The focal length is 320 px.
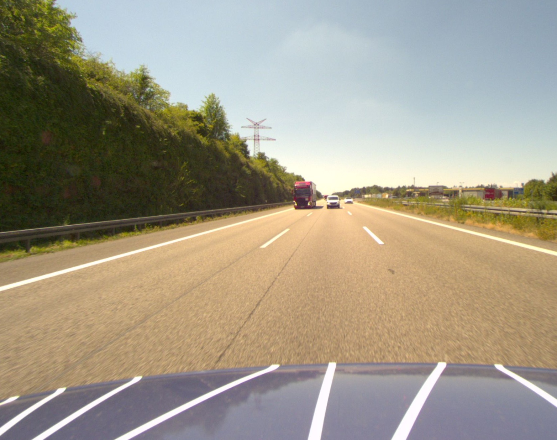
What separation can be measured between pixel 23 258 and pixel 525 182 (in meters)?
85.5

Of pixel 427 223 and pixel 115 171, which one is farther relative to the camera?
pixel 115 171

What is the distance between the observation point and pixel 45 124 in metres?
16.8

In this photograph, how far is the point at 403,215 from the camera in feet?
77.3

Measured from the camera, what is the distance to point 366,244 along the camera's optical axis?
34.9ft

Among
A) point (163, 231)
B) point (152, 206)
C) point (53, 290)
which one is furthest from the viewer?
point (152, 206)

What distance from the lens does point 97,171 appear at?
19.7 m

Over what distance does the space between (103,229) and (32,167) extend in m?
4.43

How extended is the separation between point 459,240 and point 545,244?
2.49 m

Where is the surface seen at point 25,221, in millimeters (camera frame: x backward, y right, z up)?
(-15000, -9883, -4)

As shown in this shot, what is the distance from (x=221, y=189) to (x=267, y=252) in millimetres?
28698

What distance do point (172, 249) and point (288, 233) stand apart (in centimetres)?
538

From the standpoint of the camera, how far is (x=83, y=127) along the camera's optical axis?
18.7 meters

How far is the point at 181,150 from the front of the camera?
30101 millimetres

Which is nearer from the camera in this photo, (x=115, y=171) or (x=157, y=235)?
(x=157, y=235)

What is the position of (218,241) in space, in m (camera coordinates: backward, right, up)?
(-13.40, -2.19, -0.83)

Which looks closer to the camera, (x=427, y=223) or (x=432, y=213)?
(x=427, y=223)

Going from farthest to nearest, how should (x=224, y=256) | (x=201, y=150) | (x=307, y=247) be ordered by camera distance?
(x=201, y=150) → (x=307, y=247) → (x=224, y=256)

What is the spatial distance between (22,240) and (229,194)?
89.4 ft

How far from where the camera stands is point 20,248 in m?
13.5

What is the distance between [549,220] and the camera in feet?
34.6

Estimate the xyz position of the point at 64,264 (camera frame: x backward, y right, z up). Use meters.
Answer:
(-10.33, -5.80, -1.19)

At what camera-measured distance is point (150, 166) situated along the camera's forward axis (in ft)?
81.3
